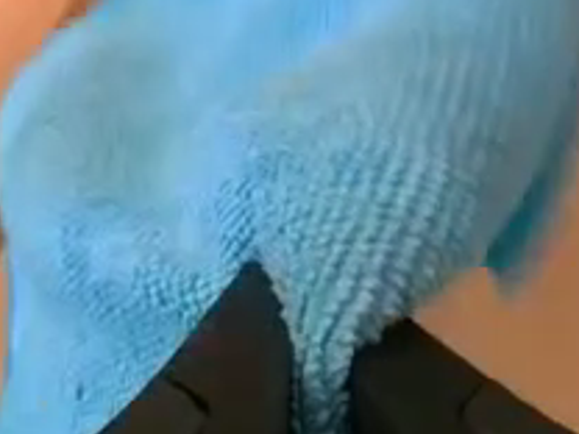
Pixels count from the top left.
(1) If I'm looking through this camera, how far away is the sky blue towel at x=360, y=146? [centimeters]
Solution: Around 10.4 centimeters.
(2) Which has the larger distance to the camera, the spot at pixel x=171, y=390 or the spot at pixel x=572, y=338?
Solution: The spot at pixel x=572, y=338.
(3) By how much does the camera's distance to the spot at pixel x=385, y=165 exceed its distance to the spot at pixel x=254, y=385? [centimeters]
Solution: Around 2.8 centimeters.
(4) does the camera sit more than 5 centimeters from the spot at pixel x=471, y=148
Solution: Yep.
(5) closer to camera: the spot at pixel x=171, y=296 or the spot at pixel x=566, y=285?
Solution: The spot at pixel x=171, y=296.
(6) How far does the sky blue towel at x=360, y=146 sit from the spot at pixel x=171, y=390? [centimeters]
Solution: Around 4.2 centimeters.
